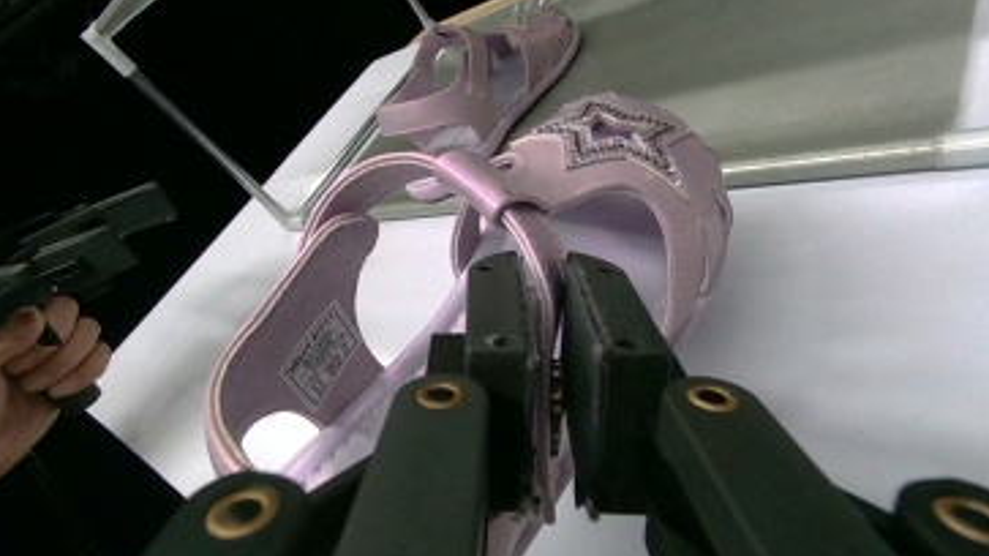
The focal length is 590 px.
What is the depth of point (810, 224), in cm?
20.4
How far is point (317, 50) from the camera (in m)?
1.281
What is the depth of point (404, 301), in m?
0.329
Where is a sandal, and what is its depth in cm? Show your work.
Location: (459, 115)
Opposite edges: (428, 33), (522, 116)
Apparent size = √((522 - 428)² + (116 - 33)²) = 125 px
Real size ≈ 7.7 cm
Depth = focal length × real size / apparent size = 590 × 7.7 / 125 = 36.3 cm
